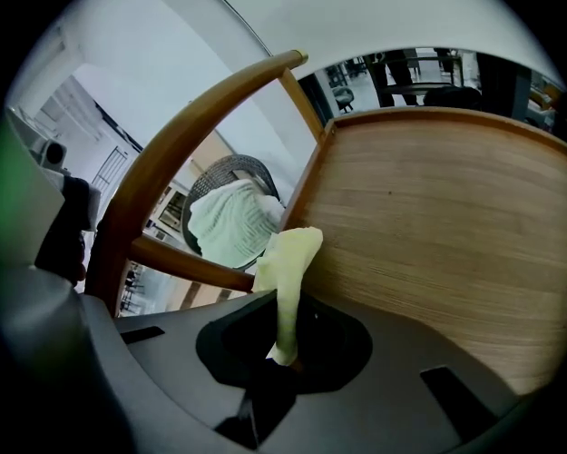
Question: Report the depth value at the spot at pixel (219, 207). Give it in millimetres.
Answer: 551 millimetres

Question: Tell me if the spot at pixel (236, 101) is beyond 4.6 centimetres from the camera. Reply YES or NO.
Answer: YES

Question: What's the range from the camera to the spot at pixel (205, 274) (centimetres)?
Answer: 9.9 centimetres

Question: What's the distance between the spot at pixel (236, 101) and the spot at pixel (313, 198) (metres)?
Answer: 0.119 metres

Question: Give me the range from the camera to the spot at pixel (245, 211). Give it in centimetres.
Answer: 46.7 centimetres

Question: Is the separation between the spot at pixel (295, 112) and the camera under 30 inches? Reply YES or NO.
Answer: YES

